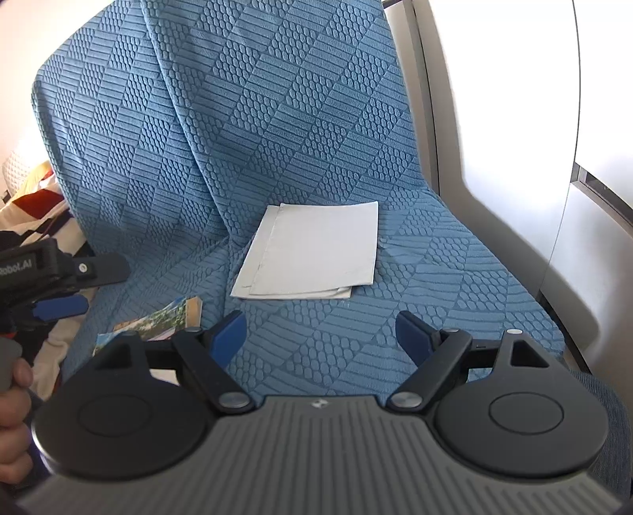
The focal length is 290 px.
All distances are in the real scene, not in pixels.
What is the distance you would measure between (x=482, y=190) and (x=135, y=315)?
2.123ft

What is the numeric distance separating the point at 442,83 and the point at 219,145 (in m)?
0.41

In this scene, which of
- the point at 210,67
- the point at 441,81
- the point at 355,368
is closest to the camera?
the point at 355,368

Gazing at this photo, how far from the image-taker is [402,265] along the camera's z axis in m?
0.36

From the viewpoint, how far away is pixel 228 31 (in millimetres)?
335

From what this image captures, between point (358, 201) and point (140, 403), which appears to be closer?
point (140, 403)

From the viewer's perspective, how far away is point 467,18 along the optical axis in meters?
0.29

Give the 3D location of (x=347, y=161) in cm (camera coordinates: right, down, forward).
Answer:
(4.3, -14.0, 47.3)

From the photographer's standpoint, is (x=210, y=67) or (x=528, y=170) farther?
(x=210, y=67)

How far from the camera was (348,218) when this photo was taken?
1.542 ft

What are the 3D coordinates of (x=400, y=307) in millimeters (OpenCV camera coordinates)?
(88, 67, 314)

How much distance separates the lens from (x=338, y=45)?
0.37m

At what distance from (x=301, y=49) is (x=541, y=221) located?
1.388 ft

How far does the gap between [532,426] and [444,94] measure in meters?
0.56

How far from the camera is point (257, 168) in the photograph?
18.37 inches

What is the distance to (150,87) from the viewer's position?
375mm

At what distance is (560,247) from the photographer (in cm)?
28.9

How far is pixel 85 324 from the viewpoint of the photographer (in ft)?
1.44

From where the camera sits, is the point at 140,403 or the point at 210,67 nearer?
the point at 140,403

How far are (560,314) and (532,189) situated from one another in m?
0.18

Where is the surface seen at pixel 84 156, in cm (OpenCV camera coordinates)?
(-47.8, -18.1, 42.6)

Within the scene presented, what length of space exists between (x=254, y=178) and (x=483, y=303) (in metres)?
0.39

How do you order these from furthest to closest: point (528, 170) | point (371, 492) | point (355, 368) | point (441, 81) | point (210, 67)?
point (441, 81), point (210, 67), point (528, 170), point (355, 368), point (371, 492)
